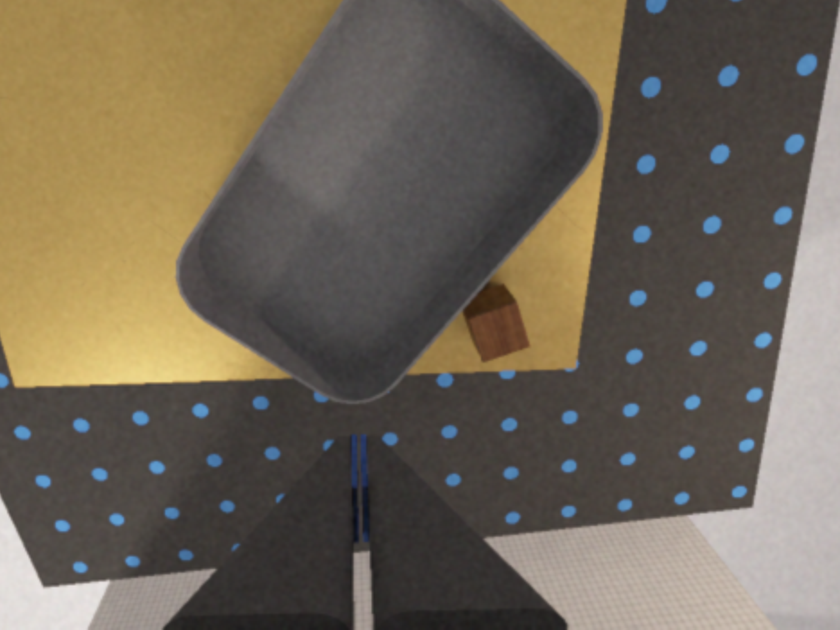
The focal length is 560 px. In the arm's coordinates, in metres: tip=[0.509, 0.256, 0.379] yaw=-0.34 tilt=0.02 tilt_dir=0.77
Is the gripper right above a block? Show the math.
Block: at (496, 323)
Spot straight below the gripper: (348, 188)
Offset right in the image: about 0.117 m
Offset up in the image: about -0.107 m
Image right, in the arm's axes = (cos(yaw), sin(yaw)) = (cos(-0.34), sin(-0.34)) = (0.943, -0.333)
Image up, in the arm's axes = (-sin(yaw), cos(yaw)) = (0.333, 0.943)
Move = offset right * image right + offset up * image up = 0.117 * (0.943, -0.333) + (-0.107) * (0.333, 0.943) = (0.075, -0.140) m
New position = tip + move = (0.509, 0.256) + (0.075, -0.140) = (0.584, 0.116) m
Distance to move = sqrt(0.075^2 + (-0.140)^2) = 0.159 m
Lined up (within 0.02 m)? 0.159 >= 0.02, so no
